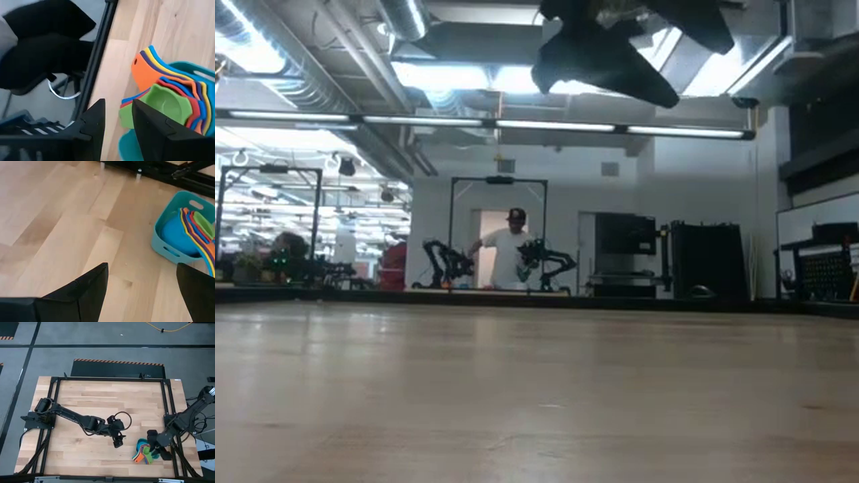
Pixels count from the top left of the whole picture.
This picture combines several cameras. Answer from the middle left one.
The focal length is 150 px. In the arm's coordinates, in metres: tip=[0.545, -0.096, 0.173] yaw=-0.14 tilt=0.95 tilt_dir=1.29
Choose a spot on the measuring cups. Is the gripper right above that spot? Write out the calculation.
Measuring cups: pixel (194, 228)
Going straight down, the gripper lands at: (116, 307)
Error right in the picture ~ 0.123 m
Error up in the picture ~ 0.118 m
Picture right, in the arm's axes = (cos(yaw), sin(yaw)) = (cos(-0.14), sin(-0.14)) = (0.990, -0.140)
Picture up, in the arm's axes = (-sin(yaw), cos(yaw)) = (0.140, 0.990)
Move = error right * picture right + error up * picture up = 0.123 * (0.990, -0.140) + 0.118 * (0.140, 0.990) = (0.138, 0.100) m
Goal = tip + move = (0.545, -0.096) + (0.138, 0.100) = (0.683, 0.004) m
Length of the move = sqrt(0.138**2 + 0.100**2) = 0.170 m
Lined up (within 0.02 m)? 0.170 >= 0.02, so no
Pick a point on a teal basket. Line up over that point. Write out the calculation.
Teal basket: pixel (169, 248)
Going straight down, the gripper lands at: (116, 307)
Error right in the picture ~ 0.088 m
Error up in the picture ~ 0.094 m
Picture right, in the arm's axes = (cos(yaw), sin(yaw)) = (cos(-0.14), sin(-0.14)) = (0.990, -0.140)
Picture up, in the arm's axes = (-sin(yaw), cos(yaw)) = (0.140, 0.990)
Move = error right * picture right + error up * picture up = 0.088 * (0.990, -0.140) + 0.094 * (0.140, 0.990) = (0.100, 0.081) m
Goal = tip + move = (0.545, -0.096) + (0.100, 0.081) = (0.645, -0.015) m
Length of the move = sqrt(0.100**2 + 0.081**2) = 0.129 m
Lined up already (within 0.02 m)? 0.129 >= 0.02, so no
